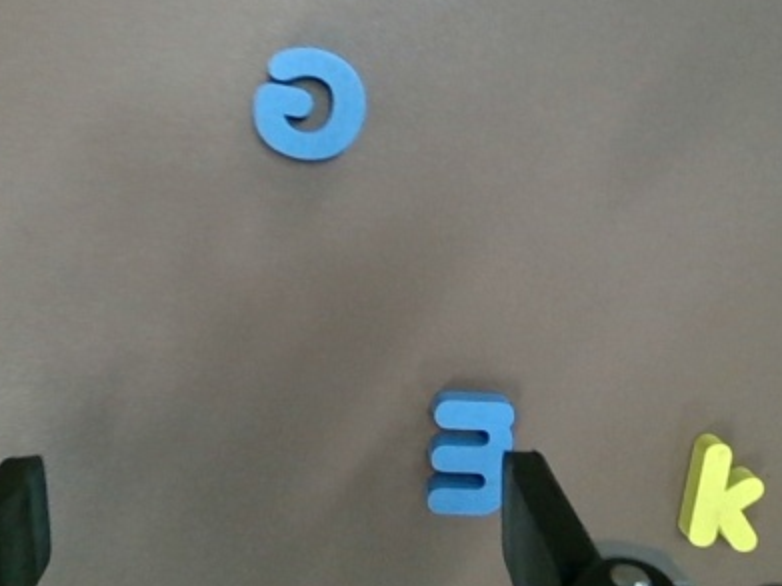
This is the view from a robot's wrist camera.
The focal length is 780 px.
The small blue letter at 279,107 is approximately 3 centimeters in width.
